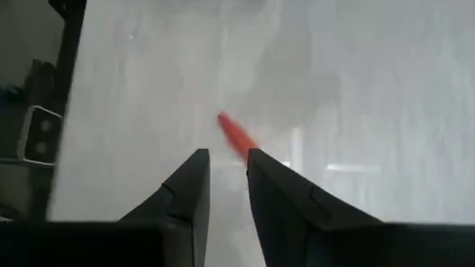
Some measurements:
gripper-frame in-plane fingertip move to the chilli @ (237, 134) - right 0.02 m / down 0.05 m
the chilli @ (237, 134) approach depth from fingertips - 0.13 m
